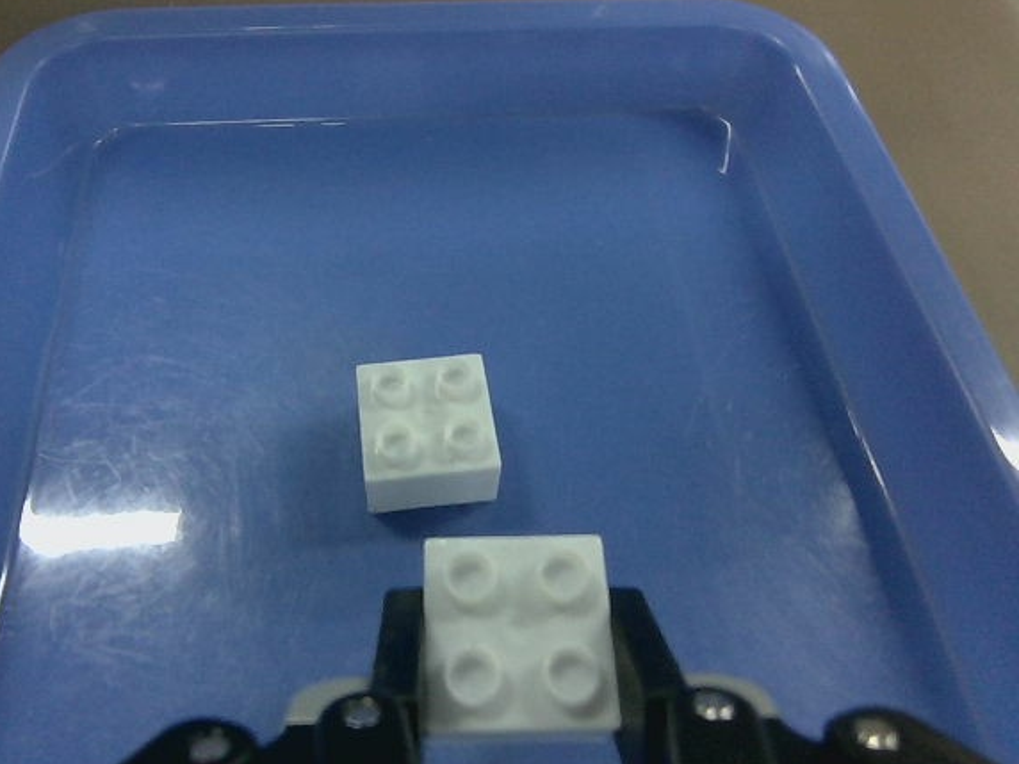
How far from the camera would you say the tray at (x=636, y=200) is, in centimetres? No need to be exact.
27
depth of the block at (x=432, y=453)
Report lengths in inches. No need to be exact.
8
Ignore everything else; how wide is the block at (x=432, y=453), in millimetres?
31
